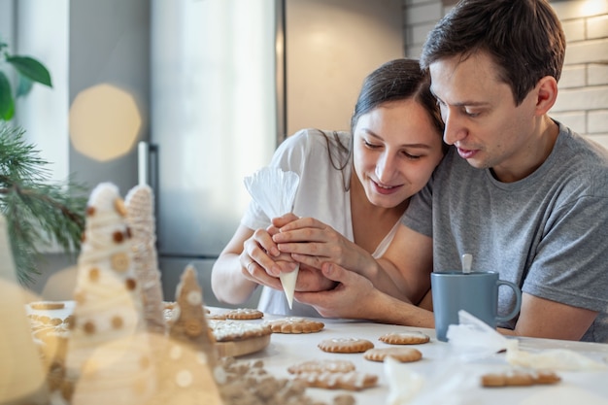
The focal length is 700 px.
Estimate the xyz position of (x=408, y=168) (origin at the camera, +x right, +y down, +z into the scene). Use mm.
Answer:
(234, -76, 1562)

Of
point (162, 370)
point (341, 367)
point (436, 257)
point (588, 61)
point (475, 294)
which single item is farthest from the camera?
point (588, 61)

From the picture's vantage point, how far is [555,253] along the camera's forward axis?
133 cm

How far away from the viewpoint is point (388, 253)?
1704 millimetres

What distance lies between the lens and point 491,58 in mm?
1319

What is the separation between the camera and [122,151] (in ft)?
10.9

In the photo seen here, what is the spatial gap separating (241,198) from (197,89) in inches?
22.1

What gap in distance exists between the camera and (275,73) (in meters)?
2.84

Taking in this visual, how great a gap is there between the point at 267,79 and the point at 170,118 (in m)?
0.63

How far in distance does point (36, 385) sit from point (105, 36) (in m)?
2.82

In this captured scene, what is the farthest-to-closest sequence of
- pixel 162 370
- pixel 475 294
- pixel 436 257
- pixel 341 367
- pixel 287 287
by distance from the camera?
1. pixel 436 257
2. pixel 287 287
3. pixel 475 294
4. pixel 341 367
5. pixel 162 370

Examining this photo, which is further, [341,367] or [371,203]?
[371,203]

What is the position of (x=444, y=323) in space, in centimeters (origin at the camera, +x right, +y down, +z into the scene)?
(21, 18, 105)

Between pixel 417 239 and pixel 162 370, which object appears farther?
pixel 417 239

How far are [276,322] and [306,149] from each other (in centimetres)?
73

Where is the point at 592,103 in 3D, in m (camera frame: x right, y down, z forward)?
(1.17, -0.40, 2.81)

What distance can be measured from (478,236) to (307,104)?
57.0 inches

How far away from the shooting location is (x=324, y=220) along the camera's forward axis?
1.80m

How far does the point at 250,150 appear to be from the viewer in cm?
296

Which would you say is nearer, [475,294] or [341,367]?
[341,367]

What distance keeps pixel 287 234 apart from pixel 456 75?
442mm

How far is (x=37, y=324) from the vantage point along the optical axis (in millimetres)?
1064

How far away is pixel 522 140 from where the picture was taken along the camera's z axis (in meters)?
1.41
